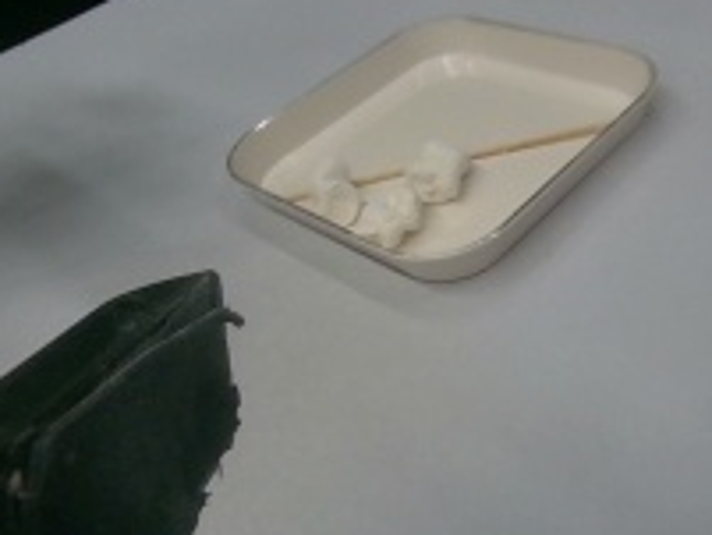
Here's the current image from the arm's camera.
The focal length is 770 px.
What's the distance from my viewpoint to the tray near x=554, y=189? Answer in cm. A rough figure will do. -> 27
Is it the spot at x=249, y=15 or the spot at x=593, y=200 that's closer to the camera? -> spot at x=593, y=200
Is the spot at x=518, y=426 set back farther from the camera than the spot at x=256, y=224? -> no
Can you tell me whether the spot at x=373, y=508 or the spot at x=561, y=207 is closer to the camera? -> spot at x=373, y=508
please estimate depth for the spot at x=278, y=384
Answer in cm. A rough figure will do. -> 27
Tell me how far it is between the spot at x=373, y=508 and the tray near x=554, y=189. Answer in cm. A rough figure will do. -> 13
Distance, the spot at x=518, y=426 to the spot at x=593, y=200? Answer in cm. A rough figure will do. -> 11
